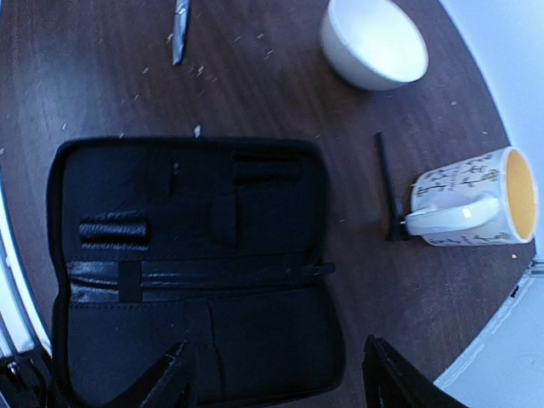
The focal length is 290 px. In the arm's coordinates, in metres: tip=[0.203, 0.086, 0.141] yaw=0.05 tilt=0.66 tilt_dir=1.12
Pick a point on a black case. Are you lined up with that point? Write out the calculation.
Black case: at (185, 241)
Spot straight below the gripper: (224, 298)
Gap right in the picture ~ -0.028 m
Gap up in the picture ~ 0.043 m
Picture right, in the arm's axes = (cos(yaw), sin(yaw)) = (cos(0.05), sin(0.05)) = (0.999, 0.050)
Picture up, in the arm's axes = (-sin(yaw), cos(yaw)) = (-0.050, 0.999)
Move = gap right * picture right + gap up * picture up = -0.028 * (0.999, 0.050) + 0.043 * (-0.050, 0.999) = (-0.030, 0.042) m
Goal = tip + move = (0.203, 0.086) + (-0.030, 0.042) = (0.173, 0.128) m
Length of the move = sqrt((-0.030)**2 + 0.042**2) = 0.052 m
Lined up (within 0.02 m)? 0.052 >= 0.02, so no
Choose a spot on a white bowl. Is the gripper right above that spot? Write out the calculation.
White bowl: at (372, 44)
Spot straight below the gripper: (224, 298)
Gap right in the picture ~ 0.126 m
Gap up in the picture ~ 0.221 m
Picture right, in the arm's axes = (cos(yaw), sin(yaw)) = (cos(0.05), sin(0.05)) = (0.999, 0.050)
Picture up, in the arm's axes = (-sin(yaw), cos(yaw)) = (-0.050, 0.999)
Move = gap right * picture right + gap up * picture up = 0.126 * (0.999, 0.050) + 0.221 * (-0.050, 0.999) = (0.115, 0.227) m
Goal = tip + move = (0.203, 0.086) + (0.115, 0.227) = (0.318, 0.313) m
Length of the move = sqrt(0.115**2 + 0.227**2) = 0.254 m
Lined up (within 0.02 m)? 0.254 >= 0.02, so no
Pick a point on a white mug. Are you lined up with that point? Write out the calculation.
White mug: at (478, 200)
Spot straight below the gripper: (224, 298)
Gap right in the picture ~ 0.181 m
Gap up in the picture ~ 0.067 m
Picture right, in the arm's axes = (cos(yaw), sin(yaw)) = (cos(0.05), sin(0.05)) = (0.999, 0.050)
Picture up, in the arm's axes = (-sin(yaw), cos(yaw)) = (-0.050, 0.999)
Move = gap right * picture right + gap up * picture up = 0.181 * (0.999, 0.050) + 0.067 * (-0.050, 0.999) = (0.177, 0.076) m
Goal = tip + move = (0.203, 0.086) + (0.177, 0.076) = (0.380, 0.162) m
Length of the move = sqrt(0.177**2 + 0.076**2) = 0.193 m
Lined up (within 0.02 m)? 0.193 >= 0.02, so no
